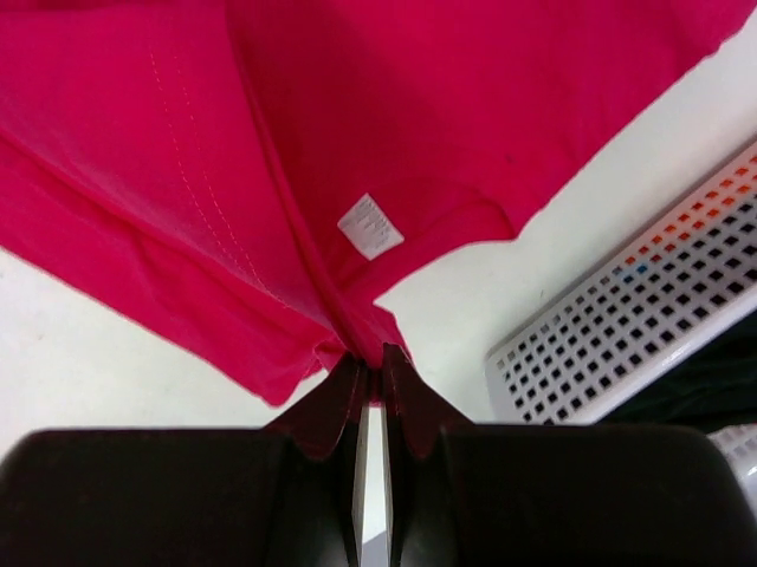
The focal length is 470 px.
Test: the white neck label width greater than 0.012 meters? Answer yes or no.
yes
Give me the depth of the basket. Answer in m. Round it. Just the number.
0.28
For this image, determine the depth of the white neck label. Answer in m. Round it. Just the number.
0.26
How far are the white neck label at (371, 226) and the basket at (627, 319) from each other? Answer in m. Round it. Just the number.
0.17
